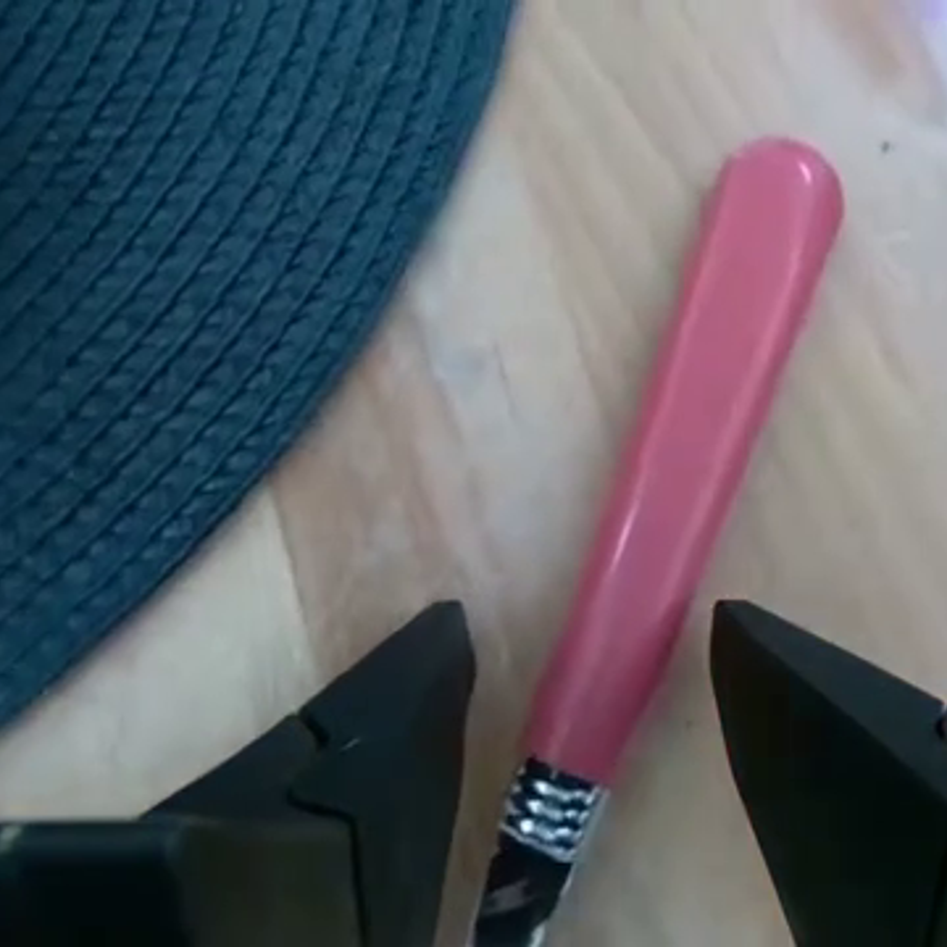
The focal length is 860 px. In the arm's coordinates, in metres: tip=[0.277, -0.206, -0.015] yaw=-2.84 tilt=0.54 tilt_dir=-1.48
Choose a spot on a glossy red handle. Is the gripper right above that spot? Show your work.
Glossy red handle: pixel (690, 474)
Spot straight below the gripper: (580, 629)
Gap right in the picture ≈ 0.011 m
Gap up in the picture ≈ 0.018 m
Picture right, in the arm's axes = (cos(yaw), sin(yaw)) = (cos(-2.84), sin(-2.84)) = (-0.955, -0.297)
Picture up, in the arm's axes = (-sin(yaw), cos(yaw)) = (0.297, -0.955)
Move = gap right × picture right + gap up × picture up = 0.011 × (-0.955, -0.297) + 0.018 × (0.297, -0.955) = (-0.005, -0.020) m
New position = tip + move = (0.277, -0.206) + (-0.005, -0.020) = (0.272, -0.226) m
Distance to move = √((-0.005)² + (-0.020)²) = 0.021 m
Lined up (within 0.02 m)? 0.021 ≥ 0.02, so no
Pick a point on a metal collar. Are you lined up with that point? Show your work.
Metal collar: pixel (548, 806)
Spot straight below the gripper: (580, 629)
Gap right in the picture ≈ -0.006 m
Gap up in the picture ≈ -0.020 m
Picture right, in the arm's axes = (cos(yaw), sin(yaw)) = (cos(-2.84), sin(-2.84)) = (-0.955, -0.297)
Picture up, in the arm's axes = (-sin(yaw), cos(yaw)) = (0.297, -0.955)
Move = gap right × picture right + gap up × picture up = -0.006 × (-0.955, -0.297) + (-0.020) × (0.297, -0.955) = (0.000, 0.021) m
New position = tip + move = (0.277, -0.206) + (0.000, 0.021) = (0.277, -0.185) m
Distance to move = √(0.000² + 0.021²) = 0.021 m
Lined up (within 0.02 m)? 0.021 ≥ 0.02, so no
